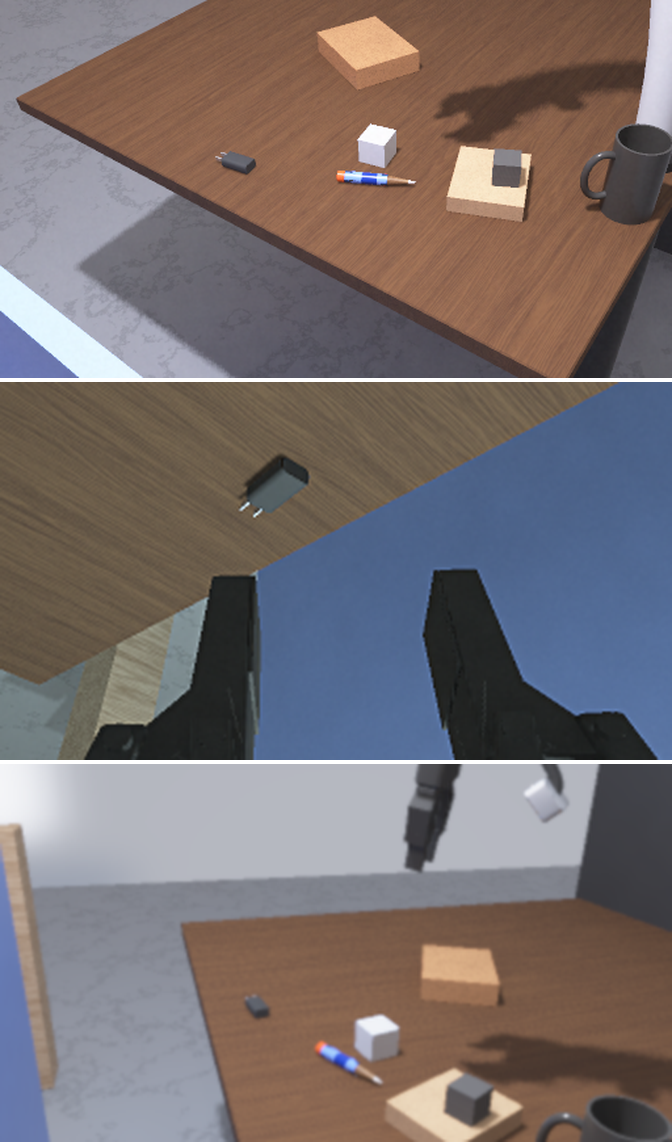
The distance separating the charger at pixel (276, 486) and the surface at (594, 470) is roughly 0.521m.
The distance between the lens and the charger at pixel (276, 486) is 0.493m.
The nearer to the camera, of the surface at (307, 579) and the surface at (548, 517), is the surface at (548, 517).
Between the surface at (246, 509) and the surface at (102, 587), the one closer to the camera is the surface at (246, 509).
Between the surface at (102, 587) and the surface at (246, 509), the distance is 0.201m.
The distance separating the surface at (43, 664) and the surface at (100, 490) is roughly 0.355m.
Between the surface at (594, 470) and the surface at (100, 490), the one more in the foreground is the surface at (100, 490).
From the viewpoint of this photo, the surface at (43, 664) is 0.789m away.
